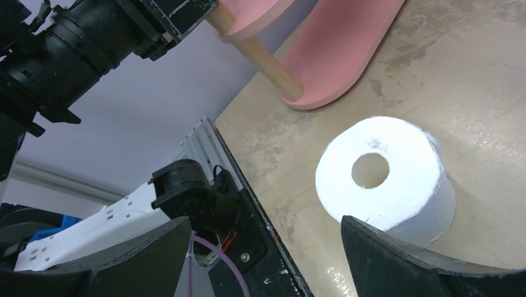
**Is the wooden post @ (250, 47) a place that the bare white roll @ (384, 184) reaches by moving closer to the camera or farther from the camera?
1: farther 2: closer**
1

**Tell me if the fingertips are on the left or right side of the bare white roll @ (384, 184) as seen in the image.
1: right 2: left**
2

**is the wooden post @ (250, 47) right of the gripper?
1: Yes 2: No**
2

**To get the wooden post @ (250, 47) to the bare white roll @ (384, 184), which way does it have to go in the frame: down or up?
1: up 2: down**
2

